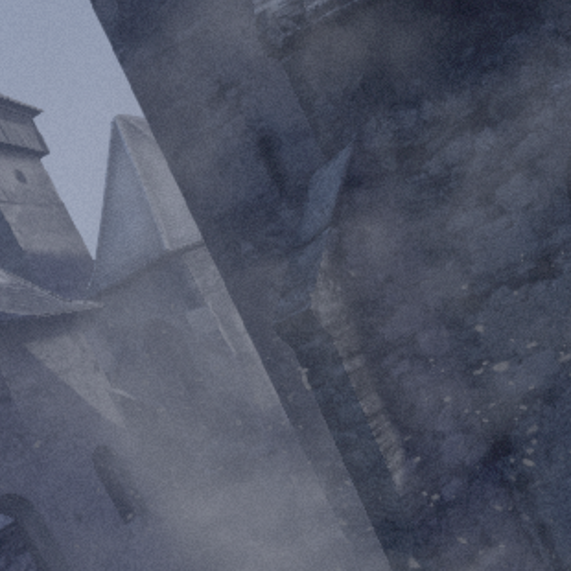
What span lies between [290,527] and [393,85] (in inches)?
446

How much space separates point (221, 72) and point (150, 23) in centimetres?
119

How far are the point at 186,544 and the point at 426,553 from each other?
1187 centimetres

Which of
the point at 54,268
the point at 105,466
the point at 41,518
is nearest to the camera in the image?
the point at 41,518

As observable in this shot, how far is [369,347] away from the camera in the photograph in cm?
506

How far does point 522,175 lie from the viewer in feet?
17.6

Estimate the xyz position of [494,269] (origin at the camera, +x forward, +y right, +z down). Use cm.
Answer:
(548, 203, -14)

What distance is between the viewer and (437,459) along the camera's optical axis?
509cm

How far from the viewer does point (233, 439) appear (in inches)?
623

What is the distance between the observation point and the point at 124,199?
17266 millimetres

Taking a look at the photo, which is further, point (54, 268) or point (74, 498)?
point (54, 268)

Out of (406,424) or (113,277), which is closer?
(406,424)

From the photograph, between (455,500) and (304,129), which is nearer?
(455,500)

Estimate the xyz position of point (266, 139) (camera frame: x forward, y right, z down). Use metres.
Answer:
(8.56, -0.19, -1.95)

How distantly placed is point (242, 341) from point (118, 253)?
4012 millimetres

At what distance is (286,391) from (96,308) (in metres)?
8.66

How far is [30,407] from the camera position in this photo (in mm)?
13037

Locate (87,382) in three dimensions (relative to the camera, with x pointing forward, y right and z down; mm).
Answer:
(14956, -4580, 2411)

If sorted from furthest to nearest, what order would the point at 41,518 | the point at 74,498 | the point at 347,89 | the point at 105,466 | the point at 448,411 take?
the point at 105,466 > the point at 74,498 > the point at 41,518 > the point at 347,89 > the point at 448,411

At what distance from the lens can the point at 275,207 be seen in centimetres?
857

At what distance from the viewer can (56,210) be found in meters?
22.7

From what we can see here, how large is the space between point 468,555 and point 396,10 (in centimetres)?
504

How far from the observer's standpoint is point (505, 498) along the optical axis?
541 centimetres
